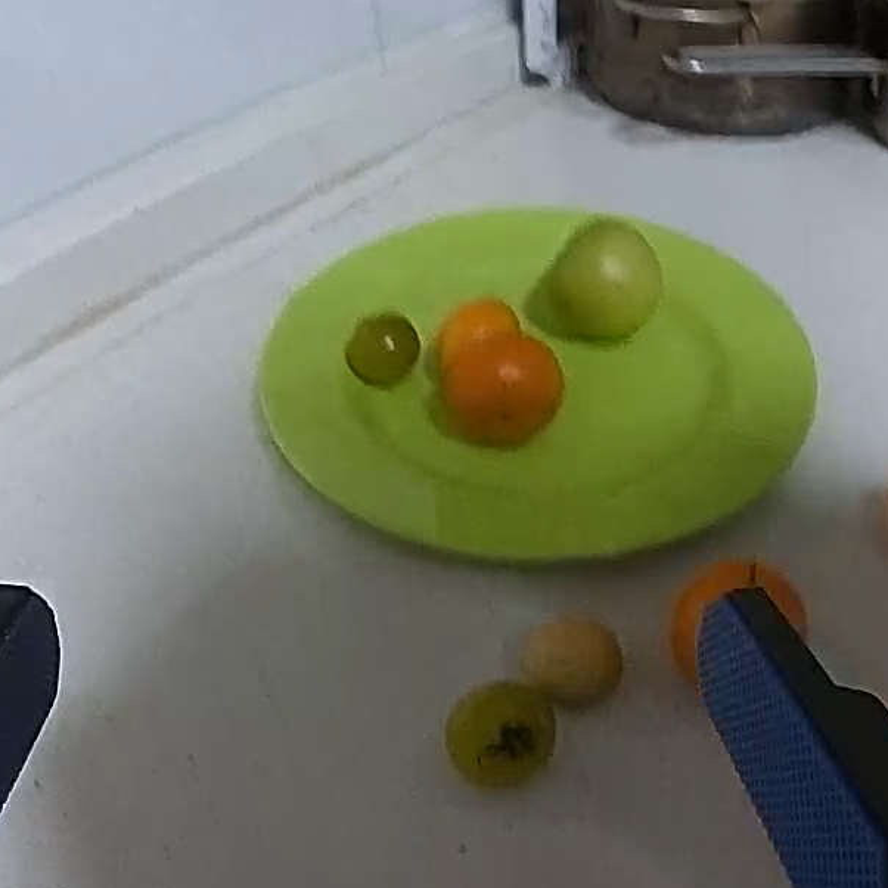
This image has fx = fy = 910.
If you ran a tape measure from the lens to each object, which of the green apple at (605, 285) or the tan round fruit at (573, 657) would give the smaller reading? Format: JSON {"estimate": "the tan round fruit"}
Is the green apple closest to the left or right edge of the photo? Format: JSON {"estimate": "right"}
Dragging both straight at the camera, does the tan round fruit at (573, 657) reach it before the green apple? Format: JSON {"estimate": "yes"}
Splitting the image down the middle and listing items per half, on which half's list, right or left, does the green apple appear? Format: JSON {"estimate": "right"}
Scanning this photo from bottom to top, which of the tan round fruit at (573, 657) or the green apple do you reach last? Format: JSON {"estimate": "the green apple"}
